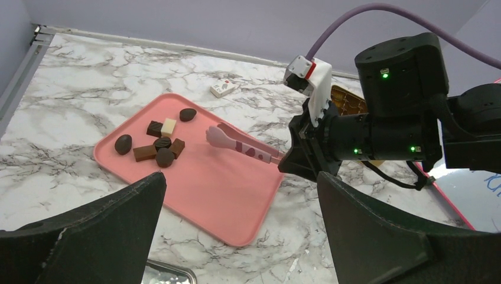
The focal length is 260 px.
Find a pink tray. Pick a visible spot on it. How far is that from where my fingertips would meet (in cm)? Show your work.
Where the fingertips would meet: at (240, 177), depth ≈ 14.9 cm
Pink tray: at (223, 184), depth ≈ 46.3 cm
Forward = object depth − fingertip depth = 46.3 − 14.9 = 31.4 cm
Right of the fingertips ≈ -4.6 cm
Down from the fingertips ≈ 5.3 cm
Distance = √(forward² + right² + down²) = √(31.4² + (-4.6)² + 5.3²) = 32.2 cm
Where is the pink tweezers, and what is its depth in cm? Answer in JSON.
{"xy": [225, 136], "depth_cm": 43.3}
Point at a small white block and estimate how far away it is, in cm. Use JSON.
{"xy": [225, 87], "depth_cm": 61.6}
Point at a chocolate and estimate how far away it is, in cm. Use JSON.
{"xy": [124, 141], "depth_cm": 43.1}
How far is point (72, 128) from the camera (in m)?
0.445
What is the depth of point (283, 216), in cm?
46.2
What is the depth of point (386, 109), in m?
0.255
